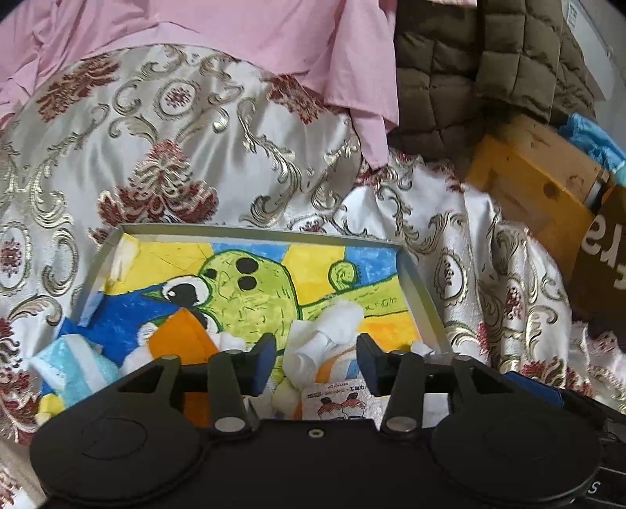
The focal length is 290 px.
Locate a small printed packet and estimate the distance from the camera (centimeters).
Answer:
(339, 403), 17.5 centimeters

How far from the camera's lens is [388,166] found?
487 millimetres

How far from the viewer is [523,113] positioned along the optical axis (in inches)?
13.25

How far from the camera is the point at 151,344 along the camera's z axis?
0.192 metres

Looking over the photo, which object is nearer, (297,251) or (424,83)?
(297,251)

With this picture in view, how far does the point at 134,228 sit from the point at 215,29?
1.793ft

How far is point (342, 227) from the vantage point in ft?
1.194

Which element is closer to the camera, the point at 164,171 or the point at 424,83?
the point at 164,171

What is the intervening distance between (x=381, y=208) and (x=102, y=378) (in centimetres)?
44.0

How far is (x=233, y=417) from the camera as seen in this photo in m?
0.062

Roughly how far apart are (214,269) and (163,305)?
0.070 meters

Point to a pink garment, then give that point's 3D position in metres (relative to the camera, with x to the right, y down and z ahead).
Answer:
[254, 36], at (-0.150, -0.561, 0.523)

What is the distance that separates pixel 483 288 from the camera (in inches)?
12.14

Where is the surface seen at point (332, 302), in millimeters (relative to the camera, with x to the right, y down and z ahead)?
(17, 33, 312)

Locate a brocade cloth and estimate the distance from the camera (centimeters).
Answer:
(155, 156), 29.4 centimeters

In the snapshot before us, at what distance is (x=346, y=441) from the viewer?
5.6cm

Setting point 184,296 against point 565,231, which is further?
point 565,231

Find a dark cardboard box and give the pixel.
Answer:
(609, 249)

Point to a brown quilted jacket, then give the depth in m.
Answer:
[489, 71], 0.322 m

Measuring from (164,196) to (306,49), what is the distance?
0.535m

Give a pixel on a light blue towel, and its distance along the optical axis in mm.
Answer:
(75,363), 147 mm

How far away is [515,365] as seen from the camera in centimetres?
22.1

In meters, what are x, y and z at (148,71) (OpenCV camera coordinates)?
(-0.248, -0.293, 0.303)
